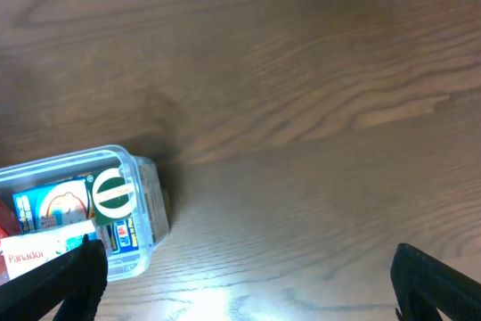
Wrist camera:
jaw alignment to the container at pixel column 125, row 267:
140 mm left and 174 mm down
the container at pixel column 125, row 267 camera depth:
323 mm
